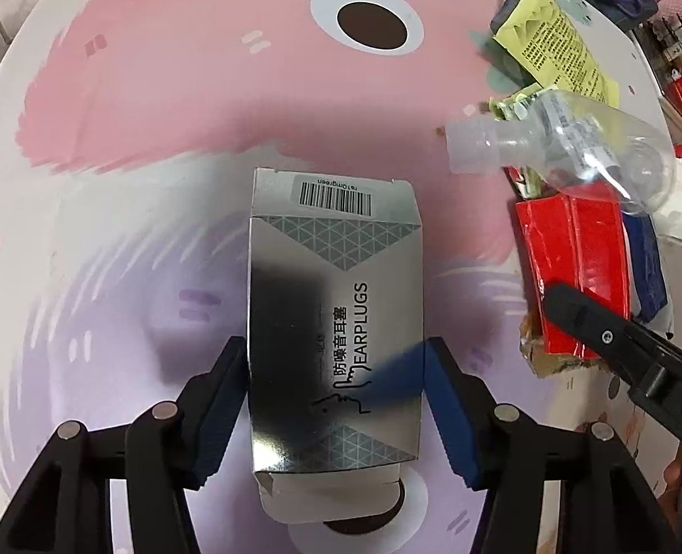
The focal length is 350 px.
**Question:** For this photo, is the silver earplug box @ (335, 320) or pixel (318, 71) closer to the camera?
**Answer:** The silver earplug box @ (335, 320).

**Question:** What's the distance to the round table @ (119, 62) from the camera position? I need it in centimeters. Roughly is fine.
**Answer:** 11 centimeters.

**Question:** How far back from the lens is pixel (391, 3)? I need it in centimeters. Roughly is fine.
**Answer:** 15 centimeters.

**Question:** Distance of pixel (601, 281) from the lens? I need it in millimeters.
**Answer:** 127 millimeters.

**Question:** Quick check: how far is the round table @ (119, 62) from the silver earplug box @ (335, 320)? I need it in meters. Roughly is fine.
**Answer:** 0.15 meters.

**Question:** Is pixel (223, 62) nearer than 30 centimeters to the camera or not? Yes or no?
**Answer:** Yes.

